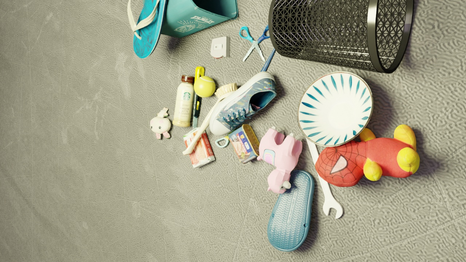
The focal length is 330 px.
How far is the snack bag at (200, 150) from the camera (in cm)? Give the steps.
Edge pixels: (192, 129), (205, 164)
Real span across the view ≈ 11.9 cm
Apparent span = √((205 − 192)² + (164 − 129)²) = 37 px
Depth = focal length × real span / apparent span = 330 × 11.9 / 37 = 106.1 cm
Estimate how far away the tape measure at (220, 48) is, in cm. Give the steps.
Edge pixels: (220, 37), (220, 58)
Real span across the view ≈ 6.4 cm
Apparent span = 58 − 37 = 21 px
Depth = focal length × real span / apparent span = 330 × 6.4 / 21 = 100.6 cm
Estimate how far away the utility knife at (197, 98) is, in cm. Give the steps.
Edge pixels: (200, 66), (195, 127)
Real span across the view ≈ 19.5 cm
Apparent span = √((200 − 195)² + (127 − 66)²) = 61 px
Depth = focal length × real span / apparent span = 330 × 19.5 / 61 = 105.5 cm
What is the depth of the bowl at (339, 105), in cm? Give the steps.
Edge pixels: (298, 108), (373, 108)
Real span across the view ≈ 17.3 cm
Apparent span = 373 − 298 = 75 px
Depth = focal length × real span / apparent span = 330 × 17.3 / 75 = 76.1 cm
